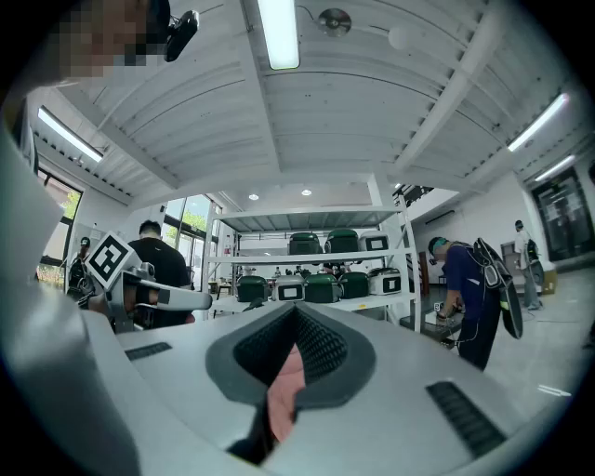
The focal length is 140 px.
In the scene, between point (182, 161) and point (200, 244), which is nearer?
point (182, 161)

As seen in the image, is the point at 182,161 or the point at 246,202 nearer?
the point at 182,161

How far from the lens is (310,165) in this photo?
1981 millimetres

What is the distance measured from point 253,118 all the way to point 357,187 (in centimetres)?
457.3

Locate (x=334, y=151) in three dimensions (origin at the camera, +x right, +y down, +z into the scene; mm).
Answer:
(508, -1210, 1785)

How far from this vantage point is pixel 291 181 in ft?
6.916

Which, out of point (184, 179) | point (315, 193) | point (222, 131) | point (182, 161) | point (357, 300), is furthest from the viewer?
point (315, 193)

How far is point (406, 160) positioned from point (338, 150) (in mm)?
1025

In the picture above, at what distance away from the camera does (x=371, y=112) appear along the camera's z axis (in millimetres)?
1154

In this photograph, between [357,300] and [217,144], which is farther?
[217,144]

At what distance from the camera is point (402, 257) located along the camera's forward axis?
1.503m

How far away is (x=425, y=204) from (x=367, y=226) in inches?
121.88

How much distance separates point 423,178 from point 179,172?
4268mm

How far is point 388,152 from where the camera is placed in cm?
170.3

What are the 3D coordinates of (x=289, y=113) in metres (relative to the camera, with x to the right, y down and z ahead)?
(-0.097, -1.331, 1.240)

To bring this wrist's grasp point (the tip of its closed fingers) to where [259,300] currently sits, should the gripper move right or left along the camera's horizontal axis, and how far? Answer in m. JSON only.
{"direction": "left", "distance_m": 0.246}

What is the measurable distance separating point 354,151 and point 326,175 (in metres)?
0.546

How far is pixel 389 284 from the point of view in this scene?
3.897ft

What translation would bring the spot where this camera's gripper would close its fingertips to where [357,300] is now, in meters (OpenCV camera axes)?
(0.531, 0.524, 1.023)

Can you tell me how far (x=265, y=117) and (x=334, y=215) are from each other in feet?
3.920

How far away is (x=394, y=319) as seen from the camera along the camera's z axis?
133.9 centimetres

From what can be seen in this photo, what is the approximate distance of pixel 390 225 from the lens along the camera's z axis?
162.8cm

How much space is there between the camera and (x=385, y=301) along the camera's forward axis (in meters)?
1.015

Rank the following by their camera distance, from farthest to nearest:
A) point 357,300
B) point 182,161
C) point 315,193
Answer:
point 315,193, point 182,161, point 357,300

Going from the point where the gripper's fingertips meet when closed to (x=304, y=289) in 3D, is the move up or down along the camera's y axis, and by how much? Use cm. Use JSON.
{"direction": "down", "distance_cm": 43.8}

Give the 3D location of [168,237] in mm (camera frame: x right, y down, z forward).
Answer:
(-4689, 54, 3999)

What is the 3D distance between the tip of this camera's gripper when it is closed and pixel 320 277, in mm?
1181
